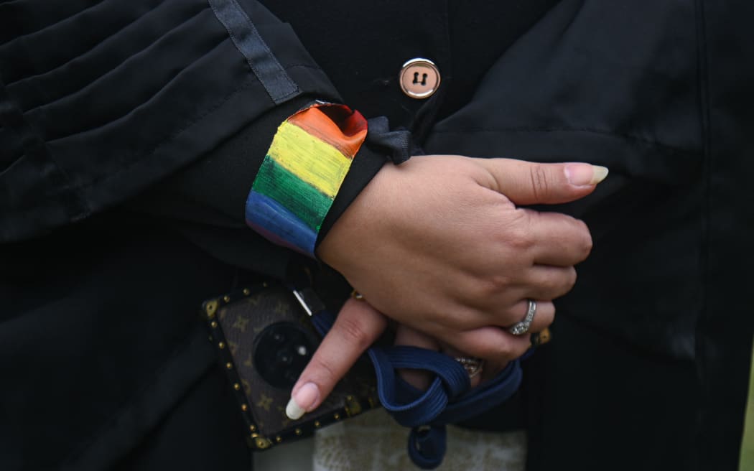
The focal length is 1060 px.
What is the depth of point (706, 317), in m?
0.712
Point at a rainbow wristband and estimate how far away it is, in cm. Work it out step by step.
Position in the image: (303, 175)
Endpoints: (270, 240), (340, 105)
Span in the image = √((340 - 270)² + (240 - 105)²) = 152 px
Actual span ≈ 8.5 cm
Distance from the camera = focal length · actual span / span in the image = 1060 · 8.5 / 152 = 59.3 cm
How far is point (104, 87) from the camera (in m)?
0.594
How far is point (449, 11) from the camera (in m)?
0.652
